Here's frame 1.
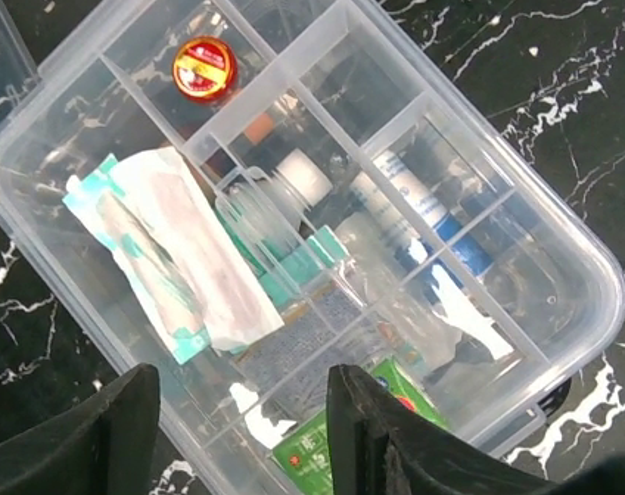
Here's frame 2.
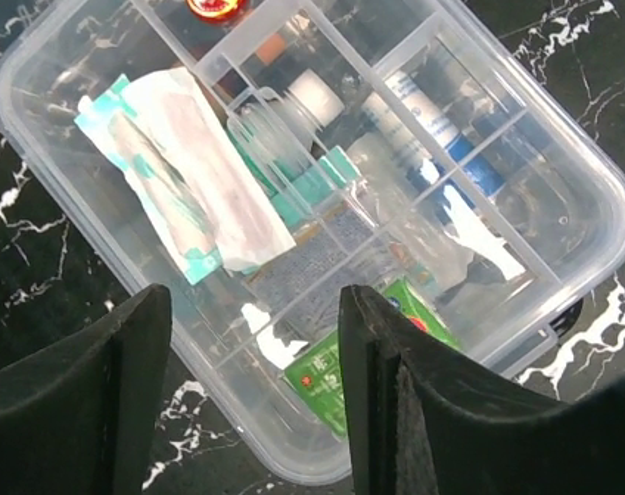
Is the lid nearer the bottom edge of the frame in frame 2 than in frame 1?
no
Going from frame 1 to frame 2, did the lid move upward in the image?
yes
